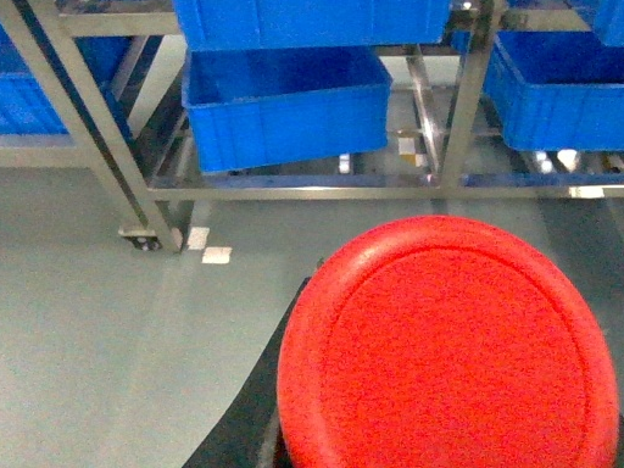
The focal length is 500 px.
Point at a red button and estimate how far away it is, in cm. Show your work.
Position in the image: (447, 352)
Endpoints: (283, 341), (605, 341)
Span in pixels = 605 - 283 = 322 px
Actual span ≈ 4.2 cm
Distance = focal length * actual span / span in pixels = 500 * 4.2 / 322 = 6.5 cm
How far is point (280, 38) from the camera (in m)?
0.593
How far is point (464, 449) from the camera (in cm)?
6.0
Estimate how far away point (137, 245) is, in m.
1.218
